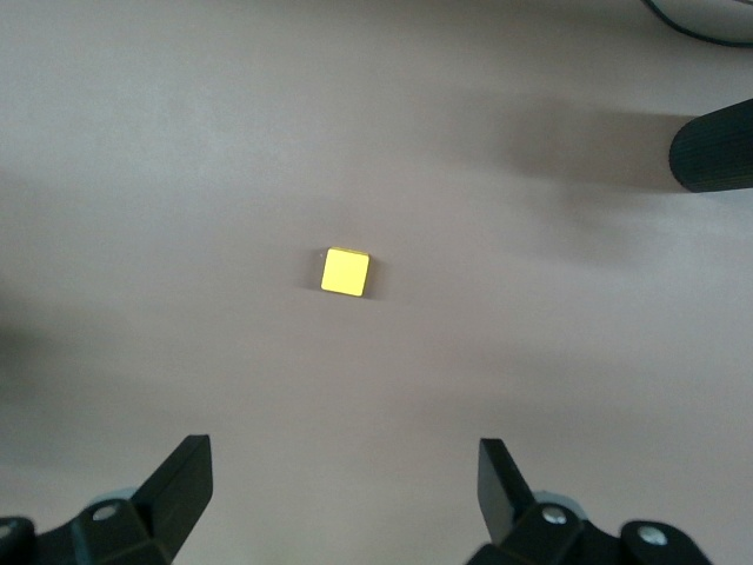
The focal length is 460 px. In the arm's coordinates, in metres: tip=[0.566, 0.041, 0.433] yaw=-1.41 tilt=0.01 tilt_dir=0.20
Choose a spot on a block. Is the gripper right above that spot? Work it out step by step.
Block: at (347, 272)
Spot straight below the gripper: (368, 294)
Error right in the image ≈ -0.024 m
Error up in the image ≈ 0.034 m
Image right, in the arm's axes = (cos(yaw), sin(yaw)) = (cos(-1.41), sin(-1.41)) = (0.160, -0.987)
Image up, in the arm's axes = (-sin(yaw), cos(yaw)) = (0.987, 0.160)
Move = error right × image right + error up × image up = -0.024 × (0.160, -0.987) + 0.034 × (0.987, 0.160) = (0.030, 0.029) m
New position = tip + move = (0.566, 0.041) + (0.030, 0.029) = (0.596, 0.070) m
Length of the move = √(0.030² + 0.029²) = 0.042 m
Lined up (within 0.02 m)? 0.042 ≥ 0.02, so no
